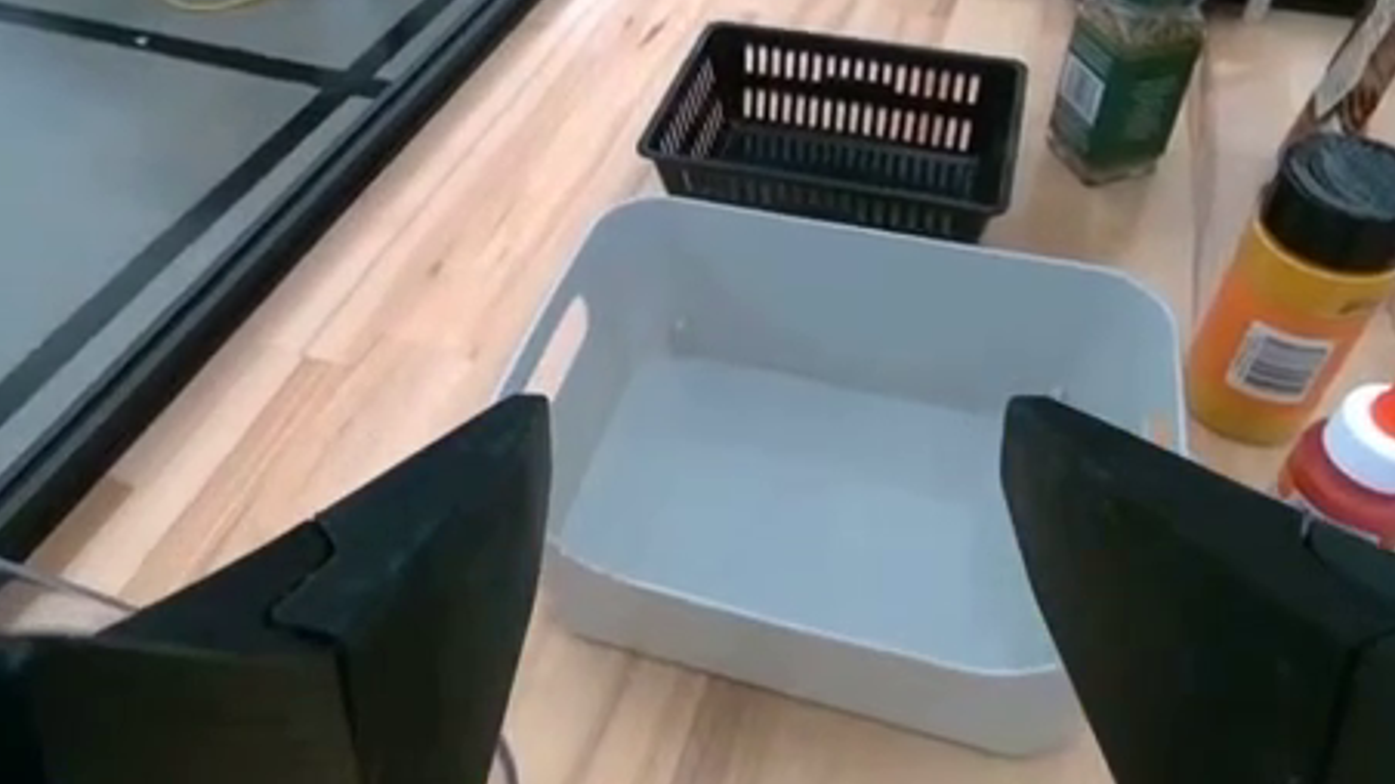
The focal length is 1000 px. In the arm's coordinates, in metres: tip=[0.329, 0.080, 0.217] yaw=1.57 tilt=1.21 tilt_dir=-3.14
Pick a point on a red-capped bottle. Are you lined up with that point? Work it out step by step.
Red-capped bottle: pixel (1381, 452)
Spot straight below the gripper: below the picture
Error right in the picture ≈ 0.166 m
Error up in the picture ≈ 0.095 m
Picture right, in the arm's axes = (cos(yaw), sin(yaw)) = (cos(1.57), sin(1.57)) = (0.001, 1.000)
Picture up, in the arm's axes = (-sin(yaw), cos(yaw)) = (-1.000, 0.001)
Move = error right × picture right + error up × picture up = 0.166 × (0.001, 1.000) + 0.095 × (-1.000, 0.001) = (-0.095, 0.166) m
New position = tip + move = (0.329, 0.080) + (-0.095, 0.166) = (0.234, 0.246) m
Length of the move = √((-0.095)² + 0.166²) = 0.191 m
Lined up (within 0.02 m)? 0.191 ≥ 0.02, so no
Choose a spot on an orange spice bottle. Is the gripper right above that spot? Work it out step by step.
Orange spice bottle: pixel (1288, 297)
Spot straight below the gripper: below the picture
Error right in the picture ≈ 0.181 m
Error up in the picture ≈ 0.171 m
Picture right, in the arm's axes = (cos(yaw), sin(yaw)) = (cos(1.57), sin(1.57)) = (0.001, 1.000)
Picture up, in the arm's axes = (-sin(yaw), cos(yaw)) = (-1.000, 0.001)
Move = error right × picture right + error up × picture up = 0.181 × (0.001, 1.000) + 0.171 × (-1.000, 0.001) = (-0.171, 0.181) m
New position = tip + move = (0.329, 0.080) + (-0.171, 0.181) = (0.158, 0.261) m
Length of the move = √((-0.171)² + 0.181²) = 0.249 m
Lined up (within 0.02 m)? 0.249 ≥ 0.02, so no
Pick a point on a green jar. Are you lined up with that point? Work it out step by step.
Green jar: pixel (1124, 54)
Spot straight below the gripper: below the picture
Error right in the picture ≈ 0.176 m
Error up in the picture ≈ 0.324 m
Picture right, in the arm's axes = (cos(yaw), sin(yaw)) = (cos(1.57), sin(1.57)) = (0.001, 1.000)
Picture up, in the arm's axes = (-sin(yaw), cos(yaw)) = (-1.000, 0.001)
Move = error right × picture right + error up × picture up = 0.176 × (0.001, 1.000) + 0.324 × (-1.000, 0.001) = (-0.324, 0.176) m
New position = tip + move = (0.329, 0.080) + (-0.324, 0.176) = (0.005, 0.256) m
Length of the move = √((-0.324)² + 0.176²) = 0.369 m
Lined up (within 0.02 m)? 0.369 ≥ 0.02, so no
